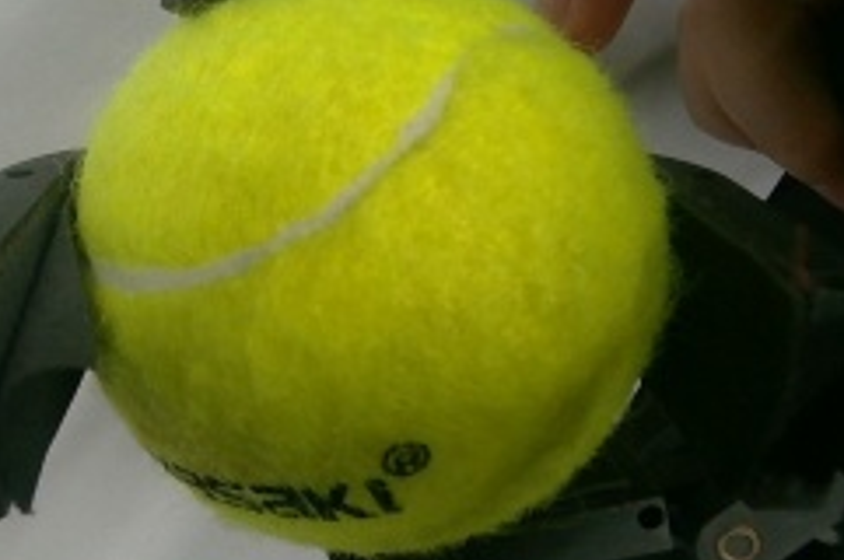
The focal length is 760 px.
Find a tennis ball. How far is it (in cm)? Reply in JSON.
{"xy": [365, 194], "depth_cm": 7.2}
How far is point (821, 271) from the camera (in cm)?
7.8
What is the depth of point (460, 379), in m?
0.072
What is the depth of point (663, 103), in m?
0.194
